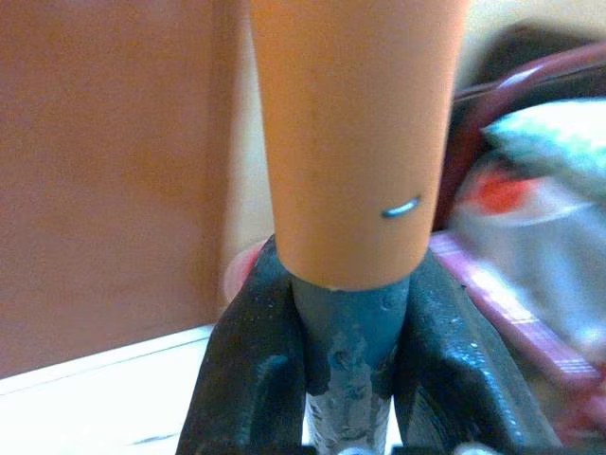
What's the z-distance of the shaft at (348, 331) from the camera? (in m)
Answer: Approximately 0.063 m
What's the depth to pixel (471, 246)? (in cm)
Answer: Approximately 85.8 cm
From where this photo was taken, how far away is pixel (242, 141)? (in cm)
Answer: Approximately 69.8 cm
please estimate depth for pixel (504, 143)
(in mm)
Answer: Approximately 776 mm
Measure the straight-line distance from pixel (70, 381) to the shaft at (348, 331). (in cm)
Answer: Approximately 95.1 cm
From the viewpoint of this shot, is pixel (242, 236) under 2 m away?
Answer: Yes
